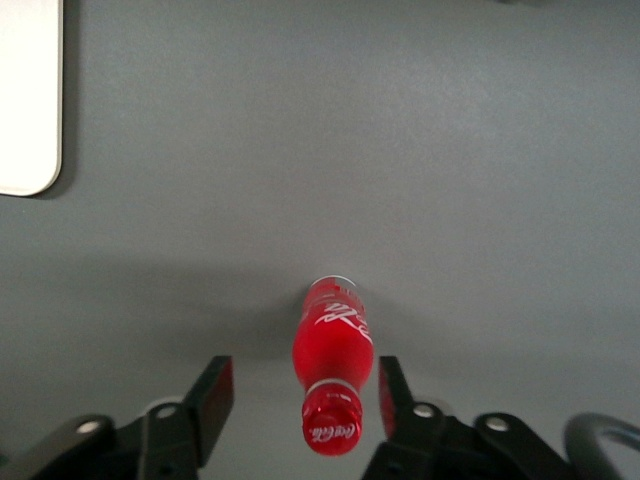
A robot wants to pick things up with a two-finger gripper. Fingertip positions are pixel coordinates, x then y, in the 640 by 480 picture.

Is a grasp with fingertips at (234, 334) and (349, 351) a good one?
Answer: No

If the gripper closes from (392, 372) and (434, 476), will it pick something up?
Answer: No

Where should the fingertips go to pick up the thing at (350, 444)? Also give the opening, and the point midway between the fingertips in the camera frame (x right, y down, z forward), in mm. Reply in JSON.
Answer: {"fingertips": [[283, 381], [379, 379]], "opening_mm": 51, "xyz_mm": [4, 74, 203]}

